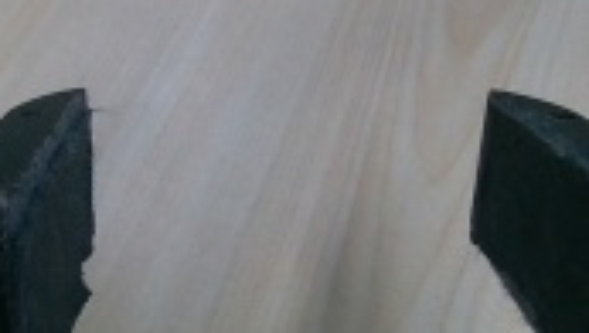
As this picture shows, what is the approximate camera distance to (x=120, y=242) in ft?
0.573

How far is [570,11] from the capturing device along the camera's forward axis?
0.709 feet

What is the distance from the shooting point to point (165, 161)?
0.187m

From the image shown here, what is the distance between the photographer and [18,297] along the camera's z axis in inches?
2.81

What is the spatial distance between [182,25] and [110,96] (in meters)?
0.031

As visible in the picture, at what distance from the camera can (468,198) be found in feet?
0.603

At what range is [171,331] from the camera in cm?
16.5

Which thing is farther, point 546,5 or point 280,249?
point 546,5

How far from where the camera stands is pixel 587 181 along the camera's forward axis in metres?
0.083

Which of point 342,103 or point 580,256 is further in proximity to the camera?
point 342,103

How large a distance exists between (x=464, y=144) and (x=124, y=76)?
0.302ft

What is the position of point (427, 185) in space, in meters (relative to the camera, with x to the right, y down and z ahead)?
(0.032, 0.004, 0.185)

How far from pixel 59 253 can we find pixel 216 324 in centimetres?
8.5

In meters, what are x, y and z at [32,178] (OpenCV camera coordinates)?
(-0.028, 0.001, 0.077)

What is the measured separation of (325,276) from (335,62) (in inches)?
2.47

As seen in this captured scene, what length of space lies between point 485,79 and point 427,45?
18 millimetres

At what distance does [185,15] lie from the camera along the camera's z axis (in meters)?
0.212

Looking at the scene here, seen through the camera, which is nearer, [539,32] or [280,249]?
[280,249]

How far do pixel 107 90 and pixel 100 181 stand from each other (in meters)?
0.029

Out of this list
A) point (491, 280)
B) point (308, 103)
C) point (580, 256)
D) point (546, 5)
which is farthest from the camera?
point (546, 5)

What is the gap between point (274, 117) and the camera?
0.195 metres

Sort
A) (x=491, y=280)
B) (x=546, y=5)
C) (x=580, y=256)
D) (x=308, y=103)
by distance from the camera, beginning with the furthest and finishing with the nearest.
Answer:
(x=546, y=5), (x=308, y=103), (x=491, y=280), (x=580, y=256)

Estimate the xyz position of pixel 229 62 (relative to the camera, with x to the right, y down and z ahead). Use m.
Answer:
(-0.018, -0.029, 0.204)
